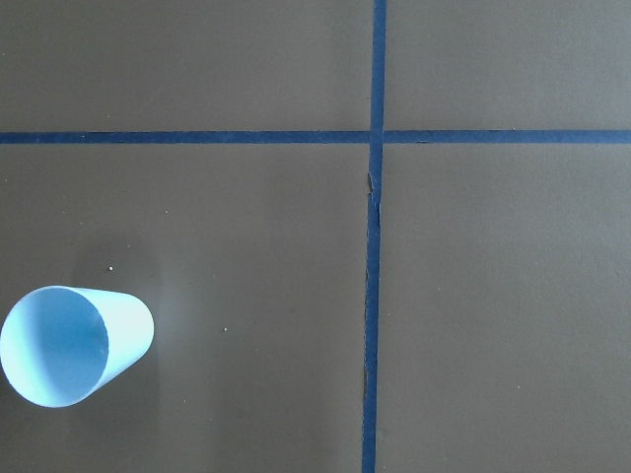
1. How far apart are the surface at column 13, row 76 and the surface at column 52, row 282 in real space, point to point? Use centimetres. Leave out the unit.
18.4
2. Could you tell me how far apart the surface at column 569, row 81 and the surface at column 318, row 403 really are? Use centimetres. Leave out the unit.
31.5
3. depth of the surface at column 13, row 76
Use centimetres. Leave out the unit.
39.6
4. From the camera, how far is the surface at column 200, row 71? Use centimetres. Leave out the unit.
37.9
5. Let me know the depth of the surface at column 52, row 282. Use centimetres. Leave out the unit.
38.3
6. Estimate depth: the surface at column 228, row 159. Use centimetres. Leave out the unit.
37.3
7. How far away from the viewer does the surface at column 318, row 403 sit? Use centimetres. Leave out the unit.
35.5
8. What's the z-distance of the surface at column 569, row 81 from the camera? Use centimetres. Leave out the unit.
34.9
